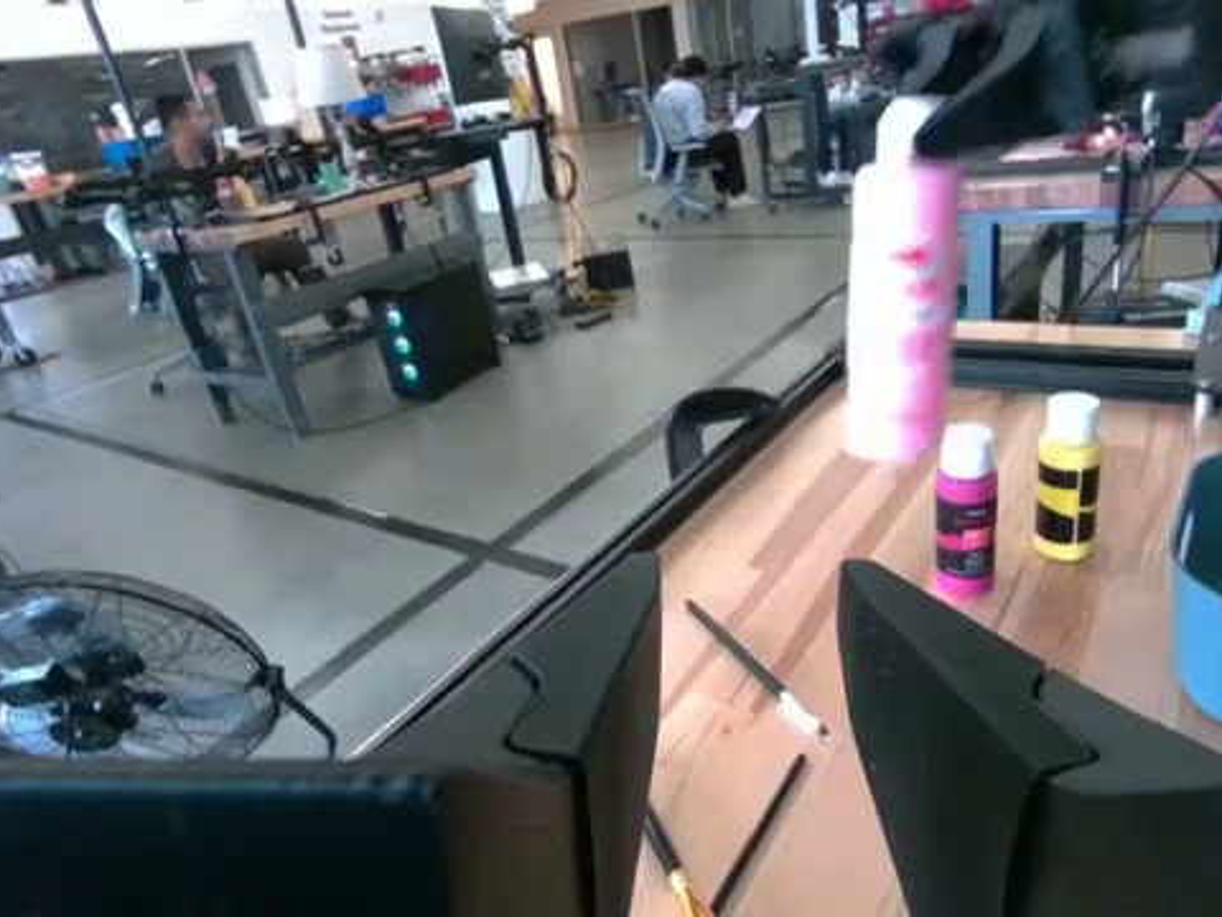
The maximum extent of the tall pink squeeze bottle seen at x=907, y=189 is roughly 166 mm.
Measured across, the tall pink squeeze bottle seen at x=907, y=189 comes to 47 mm.
The z-distance from the camera to the small magenta bottle seen at x=968, y=482 is 448 mm.
Along the camera's viewing axis, the tall pink squeeze bottle seen at x=907, y=189 is 359 mm out.
Measured in 3D, the distance from the small magenta bottle seen at x=968, y=482 to the tall pink squeeze bottle seen at x=907, y=189 is 168 mm.
